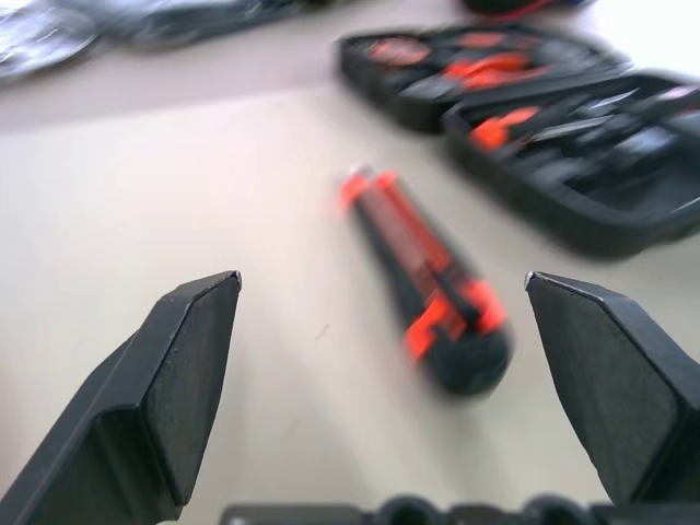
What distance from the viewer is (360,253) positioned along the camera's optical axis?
196mm

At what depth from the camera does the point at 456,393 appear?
0.14 m

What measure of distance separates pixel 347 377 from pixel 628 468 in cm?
9.2

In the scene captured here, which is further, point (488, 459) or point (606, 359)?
point (488, 459)

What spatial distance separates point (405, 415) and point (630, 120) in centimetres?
26.2

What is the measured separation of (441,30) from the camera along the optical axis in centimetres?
38.4

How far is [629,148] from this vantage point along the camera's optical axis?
25.7 centimetres

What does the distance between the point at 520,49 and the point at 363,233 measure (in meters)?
0.29

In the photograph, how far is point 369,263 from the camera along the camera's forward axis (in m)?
0.19

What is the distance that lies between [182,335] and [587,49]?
0.46 meters

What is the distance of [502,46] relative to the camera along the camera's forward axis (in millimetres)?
380

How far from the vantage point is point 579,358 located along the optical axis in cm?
8.2

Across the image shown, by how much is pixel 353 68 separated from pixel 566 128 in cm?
15.4

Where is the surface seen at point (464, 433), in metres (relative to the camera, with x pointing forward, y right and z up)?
(0.136, 0.036, -0.054)

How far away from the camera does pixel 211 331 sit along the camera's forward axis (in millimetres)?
85

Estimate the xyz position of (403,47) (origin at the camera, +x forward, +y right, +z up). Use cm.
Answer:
(34.6, 4.3, 17.5)

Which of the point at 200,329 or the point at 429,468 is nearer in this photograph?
the point at 200,329

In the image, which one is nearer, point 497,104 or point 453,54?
point 497,104

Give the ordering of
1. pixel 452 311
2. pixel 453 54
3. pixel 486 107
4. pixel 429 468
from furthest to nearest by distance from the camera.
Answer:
pixel 453 54 → pixel 486 107 → pixel 452 311 → pixel 429 468

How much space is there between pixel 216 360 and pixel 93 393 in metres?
0.03

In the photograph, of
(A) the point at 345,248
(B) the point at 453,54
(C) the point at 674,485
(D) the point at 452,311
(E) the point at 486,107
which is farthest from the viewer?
(B) the point at 453,54

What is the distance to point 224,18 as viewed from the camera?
0.44m

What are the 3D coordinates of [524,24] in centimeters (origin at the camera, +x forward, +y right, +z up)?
(43.0, 17.5, 24.2)
